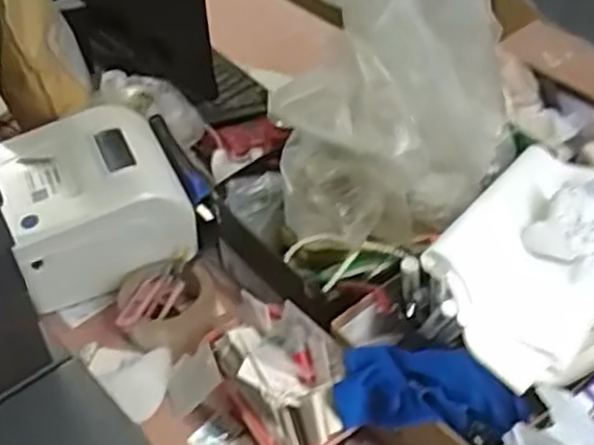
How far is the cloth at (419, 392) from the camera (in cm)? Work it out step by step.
Edges: (332, 389), (526, 404)
True size: about 16.7 cm
Apparent size = sqrt((526 - 332)^2 + (404 - 389)^2) = 195 px
Focal length: about 740 px
Depth = focal length * true size / apparent size = 740 * 16.7 / 195 = 63.4 cm
